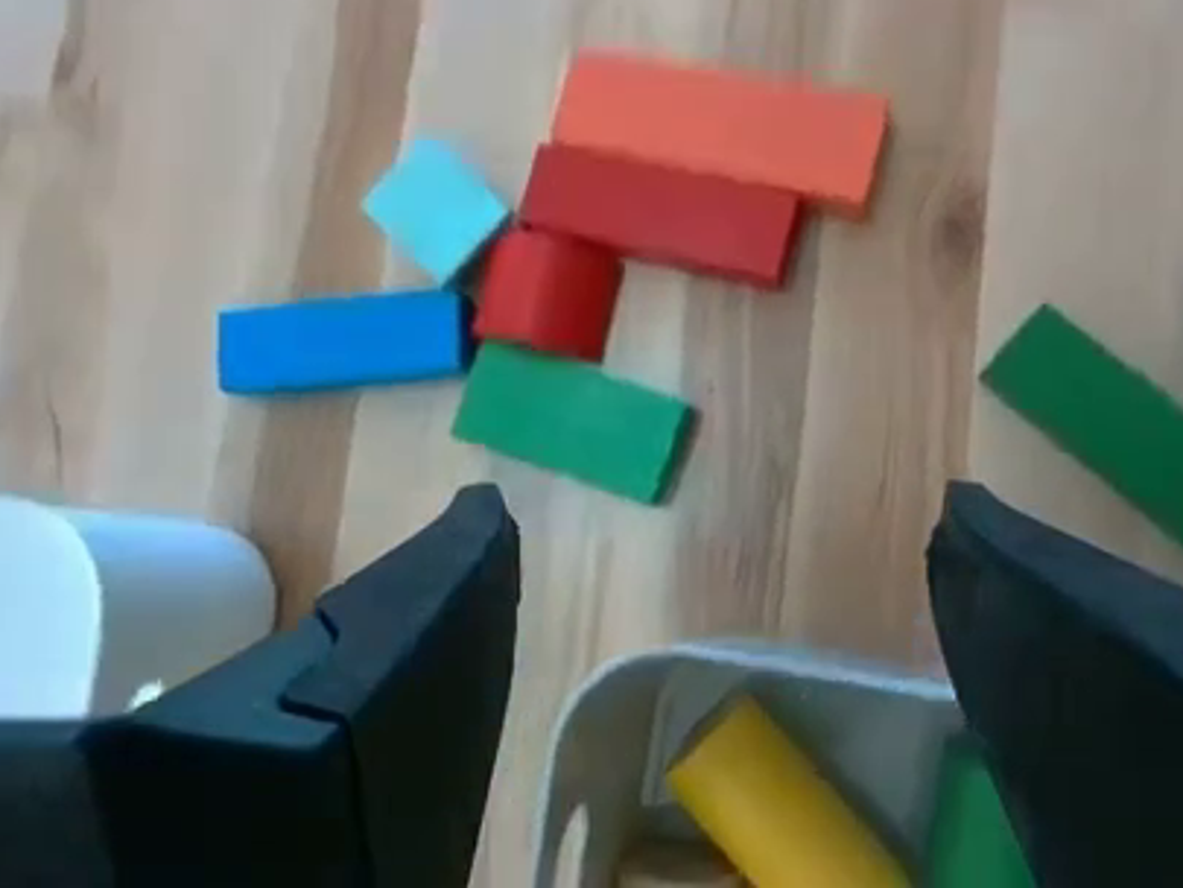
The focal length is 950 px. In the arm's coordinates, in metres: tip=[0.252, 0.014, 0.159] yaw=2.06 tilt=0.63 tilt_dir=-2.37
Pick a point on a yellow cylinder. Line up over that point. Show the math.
Yellow cylinder: pixel (778, 793)
Spot straight below the gripper: (788, 583)
Gap right in the picture ≈ -0.003 m
Gap up in the picture ≈ -0.048 m
Picture right, in the arm's axes = (cos(yaw), sin(yaw)) = (cos(2.06), sin(2.06)) = (-0.470, 0.883)
Picture up, in the arm's axes = (-sin(yaw), cos(yaw)) = (-0.883, -0.470)
Move = gap right * picture right + gap up * picture up = -0.003 * (-0.470, 0.883) + (-0.048) * (-0.883, -0.470) = (0.044, 0.020) m
Goal = tip + move = (0.252, 0.014) + (0.044, 0.020) = (0.296, 0.034) m
Length of the move = sqrt(0.044^2 + 0.020^2) = 0.048 m
Lined up to begin with (within 0.02 m)? 0.048 >= 0.02, so no
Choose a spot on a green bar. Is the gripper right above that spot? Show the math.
Green bar: pixel (576, 422)
Spot straight below the gripper: (788, 583)
Gap right in the picture ≈ -0.053 m
Gap up in the picture ≈ 0.043 m
Picture right, in the arm's axes = (cos(yaw), sin(yaw)) = (cos(2.06), sin(2.06)) = (-0.470, 0.883)
Picture up, in the arm's axes = (-sin(yaw), cos(yaw)) = (-0.883, -0.470)
Move = gap right * picture right + gap up * picture up = -0.053 * (-0.470, 0.883) + 0.043 * (-0.883, -0.470) = (-0.013, -0.067) m
Goal = tip + move = (0.252, 0.014) + (-0.013, -0.067) = (0.239, -0.053) m
Length of the move = sqrt((-0.013)^2 + (-0.067)^2) = 0.068 m
Lined up (within 0.02 m)? 0.068 >= 0.02, so no
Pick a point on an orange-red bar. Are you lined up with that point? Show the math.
Orange-red bar: pixel (720, 124)
Spot straight below the gripper: (788, 583)
Gap right in the picture ≈ -0.011 m
Gap up in the picture ≈ 0.122 m
Picture right, in the arm's axes = (cos(yaw), sin(yaw)) = (cos(2.06), sin(2.06)) = (-0.470, 0.883)
Picture up, in the arm's axes = (-sin(yaw), cos(yaw)) = (-0.883, -0.470)
Move = gap right * picture right + gap up * picture up = -0.011 * (-0.470, 0.883) + 0.122 * (-0.883, -0.470) = (-0.103, -0.067) m
Goal = tip + move = (0.252, 0.014) + (-0.103, -0.067) = (0.149, -0.053) m
Length of the move = sqrt((-0.103)^2 + (-0.067)^2) = 0.123 m
Lined up (within 0.02 m)? 0.123 >= 0.02, so no
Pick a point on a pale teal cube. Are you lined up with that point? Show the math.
Pale teal cube: pixel (433, 205)
Spot straight below the gripper: (788, 583)
Gap right in the picture ≈ -0.093 m
Gap up in the picture ≈ 0.105 m
Picture right, in the arm's axes = (cos(yaw), sin(yaw)) = (cos(2.06), sin(2.06)) = (-0.470, 0.883)
Picture up, in the arm's axes = (-sin(yaw), cos(yaw)) = (-0.883, -0.470)
Move = gap right * picture right + gap up * picture up = -0.093 * (-0.470, 0.883) + 0.105 * (-0.883, -0.470) = (-0.049, -0.131) m
Goal = tip + move = (0.252, 0.014) + (-0.049, -0.131) = (0.203, -0.117) m
Length of the move = sqrt((-0.049)^2 + (-0.131)^2) = 0.140 m
Lined up (within 0.02 m)? 0.140 >= 0.02, so no
